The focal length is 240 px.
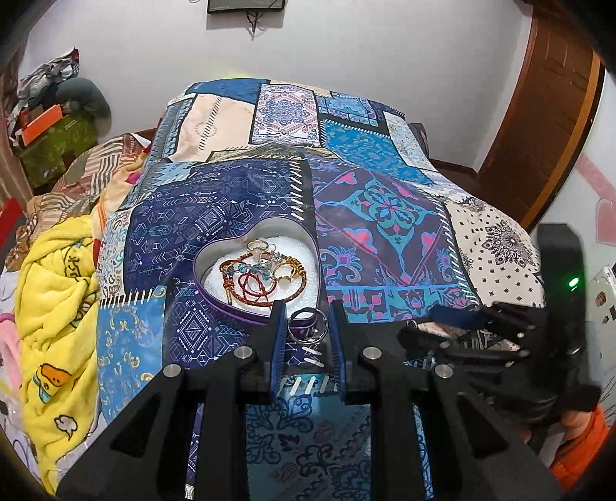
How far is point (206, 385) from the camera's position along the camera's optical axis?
6.3 cm

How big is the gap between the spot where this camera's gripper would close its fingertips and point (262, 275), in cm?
6.1

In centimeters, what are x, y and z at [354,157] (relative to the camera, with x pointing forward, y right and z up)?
(51.0, 10.5, 20.9)

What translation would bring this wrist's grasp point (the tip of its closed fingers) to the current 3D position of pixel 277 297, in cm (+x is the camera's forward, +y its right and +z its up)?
(3.6, -2.3, 0.0)

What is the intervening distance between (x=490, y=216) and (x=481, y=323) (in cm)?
25.1

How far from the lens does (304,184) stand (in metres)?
0.272

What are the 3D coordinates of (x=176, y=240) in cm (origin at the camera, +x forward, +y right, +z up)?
(19.7, -12.4, 0.7)

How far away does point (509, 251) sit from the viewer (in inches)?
9.80

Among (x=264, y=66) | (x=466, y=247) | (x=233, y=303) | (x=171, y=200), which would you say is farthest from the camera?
(x=264, y=66)

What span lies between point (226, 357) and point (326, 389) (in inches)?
3.90

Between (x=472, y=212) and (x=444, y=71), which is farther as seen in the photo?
(x=444, y=71)

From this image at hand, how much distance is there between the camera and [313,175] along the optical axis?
281 mm

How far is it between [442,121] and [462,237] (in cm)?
171.6

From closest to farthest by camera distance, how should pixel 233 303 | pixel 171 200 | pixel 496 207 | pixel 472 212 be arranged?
pixel 233 303
pixel 171 200
pixel 472 212
pixel 496 207

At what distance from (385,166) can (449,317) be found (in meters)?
0.412

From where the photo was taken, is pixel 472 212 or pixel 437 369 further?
pixel 472 212

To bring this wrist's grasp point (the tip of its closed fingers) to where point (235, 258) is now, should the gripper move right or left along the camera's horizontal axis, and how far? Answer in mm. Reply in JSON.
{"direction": "left", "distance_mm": 59}

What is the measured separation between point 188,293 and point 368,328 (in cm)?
15.6

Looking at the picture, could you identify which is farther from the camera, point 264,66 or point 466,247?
point 264,66

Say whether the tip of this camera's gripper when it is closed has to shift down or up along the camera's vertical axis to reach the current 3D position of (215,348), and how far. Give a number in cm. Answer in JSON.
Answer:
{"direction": "down", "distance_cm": 3.9}

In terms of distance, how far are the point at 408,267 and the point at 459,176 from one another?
208.5 centimetres

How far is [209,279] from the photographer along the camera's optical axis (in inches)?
6.60

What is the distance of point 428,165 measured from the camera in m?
0.601

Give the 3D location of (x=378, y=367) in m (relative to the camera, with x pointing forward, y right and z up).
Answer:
(0.070, 0.023, -0.040)

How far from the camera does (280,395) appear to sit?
0.135 metres

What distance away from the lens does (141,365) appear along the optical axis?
139 millimetres

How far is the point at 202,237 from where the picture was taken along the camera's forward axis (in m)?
0.202
